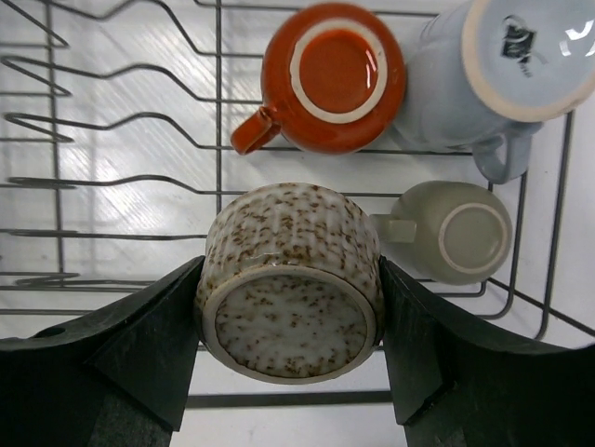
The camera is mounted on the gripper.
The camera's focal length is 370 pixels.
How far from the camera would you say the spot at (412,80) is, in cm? about 19.8 centimeters
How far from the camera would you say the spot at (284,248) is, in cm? about 10.7 centimeters
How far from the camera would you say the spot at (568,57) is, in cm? about 15.5 centimeters
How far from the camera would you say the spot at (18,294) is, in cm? about 27.5 centimeters
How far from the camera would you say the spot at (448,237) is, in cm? about 20.2 centimeters
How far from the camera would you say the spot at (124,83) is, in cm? about 25.6 centimeters
